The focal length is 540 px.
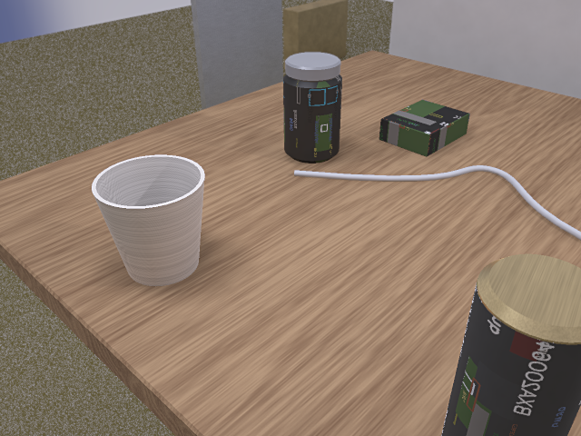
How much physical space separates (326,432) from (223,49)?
201.9cm

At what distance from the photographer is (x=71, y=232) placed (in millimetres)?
493

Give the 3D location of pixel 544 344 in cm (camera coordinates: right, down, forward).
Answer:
(9.4, 4.7, 20.1)

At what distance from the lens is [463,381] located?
243mm

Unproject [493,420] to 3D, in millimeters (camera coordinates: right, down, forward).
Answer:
(87, 87, 232)

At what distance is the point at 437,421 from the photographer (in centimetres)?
32.1

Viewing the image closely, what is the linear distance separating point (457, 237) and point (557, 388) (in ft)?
0.909

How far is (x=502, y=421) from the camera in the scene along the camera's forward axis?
0.229m

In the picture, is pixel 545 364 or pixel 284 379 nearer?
pixel 545 364

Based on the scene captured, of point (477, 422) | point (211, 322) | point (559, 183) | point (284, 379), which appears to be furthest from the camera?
point (559, 183)

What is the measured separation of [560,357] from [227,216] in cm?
35.4

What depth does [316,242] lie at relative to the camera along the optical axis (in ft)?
1.559

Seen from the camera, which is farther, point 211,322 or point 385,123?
point 385,123

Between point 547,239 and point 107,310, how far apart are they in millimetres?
375

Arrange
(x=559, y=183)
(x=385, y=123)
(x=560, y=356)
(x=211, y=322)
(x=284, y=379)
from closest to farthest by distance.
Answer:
(x=560, y=356) → (x=284, y=379) → (x=211, y=322) → (x=559, y=183) → (x=385, y=123)

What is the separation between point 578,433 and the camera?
31.4 centimetres

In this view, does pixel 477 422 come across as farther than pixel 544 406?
Yes

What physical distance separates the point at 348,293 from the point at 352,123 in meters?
0.332

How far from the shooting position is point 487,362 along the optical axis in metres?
0.223

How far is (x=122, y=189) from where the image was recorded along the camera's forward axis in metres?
0.436

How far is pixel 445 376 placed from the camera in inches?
13.77

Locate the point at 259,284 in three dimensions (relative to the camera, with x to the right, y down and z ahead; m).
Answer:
(-0.025, 0.053, 0.428)

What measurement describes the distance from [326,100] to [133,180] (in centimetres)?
22.3
